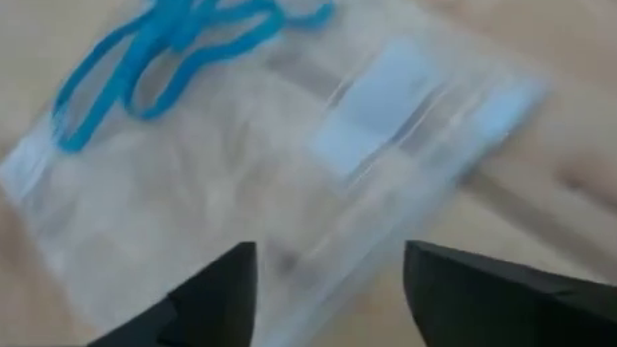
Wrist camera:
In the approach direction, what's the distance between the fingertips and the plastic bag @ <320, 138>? Roughly 0.049m.
